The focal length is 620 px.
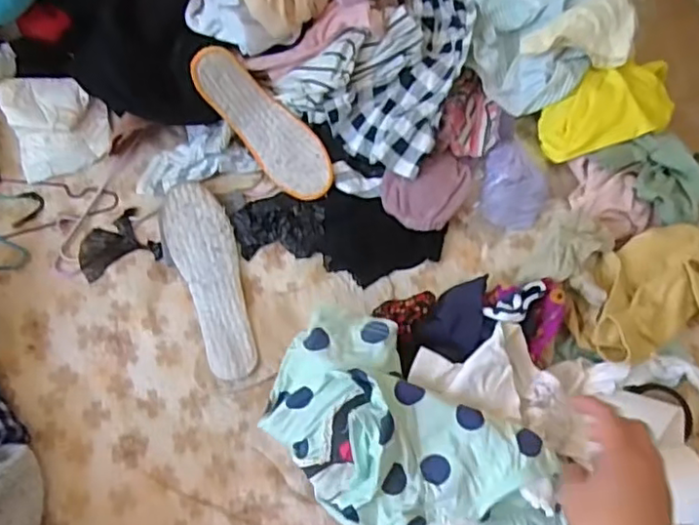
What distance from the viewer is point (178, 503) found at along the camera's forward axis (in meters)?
0.65

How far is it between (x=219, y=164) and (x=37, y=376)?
0.33 m

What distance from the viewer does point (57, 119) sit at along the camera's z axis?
0.80 m

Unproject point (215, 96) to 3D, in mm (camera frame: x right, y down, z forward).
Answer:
(-162, -202, 749)

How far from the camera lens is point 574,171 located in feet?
2.56

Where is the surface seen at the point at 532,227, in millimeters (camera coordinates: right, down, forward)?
(225, -43, 779)

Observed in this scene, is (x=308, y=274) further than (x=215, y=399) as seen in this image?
Yes

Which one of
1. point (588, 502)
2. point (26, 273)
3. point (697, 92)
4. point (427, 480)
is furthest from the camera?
point (697, 92)

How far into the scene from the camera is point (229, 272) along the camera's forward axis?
0.75 meters

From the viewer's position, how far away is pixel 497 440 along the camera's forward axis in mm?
567

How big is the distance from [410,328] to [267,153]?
0.991 feet

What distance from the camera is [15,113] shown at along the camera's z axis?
79.3cm

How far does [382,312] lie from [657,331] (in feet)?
0.94

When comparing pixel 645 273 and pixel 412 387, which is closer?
pixel 412 387

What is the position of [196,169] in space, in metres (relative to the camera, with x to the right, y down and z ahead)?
(-0.198, -0.120, 0.797)

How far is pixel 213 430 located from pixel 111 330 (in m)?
0.17

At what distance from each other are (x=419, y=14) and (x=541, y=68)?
0.17 meters

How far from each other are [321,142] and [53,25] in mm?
425

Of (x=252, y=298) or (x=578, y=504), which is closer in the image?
(x=578, y=504)

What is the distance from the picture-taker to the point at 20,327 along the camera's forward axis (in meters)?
0.71

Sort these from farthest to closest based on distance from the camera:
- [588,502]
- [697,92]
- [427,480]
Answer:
[697,92], [427,480], [588,502]

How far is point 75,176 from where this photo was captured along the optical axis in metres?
0.79

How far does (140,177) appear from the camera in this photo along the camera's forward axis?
2.610ft
